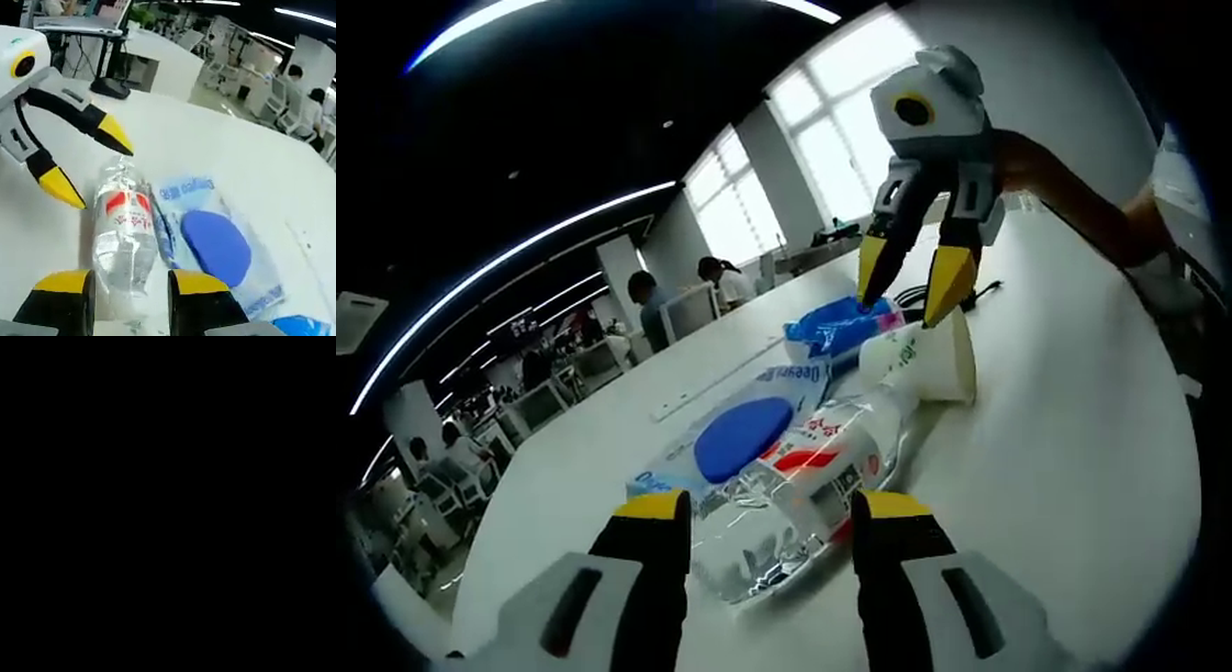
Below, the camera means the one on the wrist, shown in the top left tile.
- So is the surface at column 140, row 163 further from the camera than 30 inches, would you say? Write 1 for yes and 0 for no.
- 0
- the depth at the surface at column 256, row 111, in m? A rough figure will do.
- It's roughly 4.12 meters from the lens.
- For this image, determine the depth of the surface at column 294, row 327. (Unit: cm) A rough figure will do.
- I'd estimate 16 centimeters.
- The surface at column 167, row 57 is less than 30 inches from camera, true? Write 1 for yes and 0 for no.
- 0
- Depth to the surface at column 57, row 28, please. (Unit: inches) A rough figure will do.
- Close to 19 inches.
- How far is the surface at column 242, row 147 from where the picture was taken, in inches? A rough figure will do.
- 23 inches from the camera.
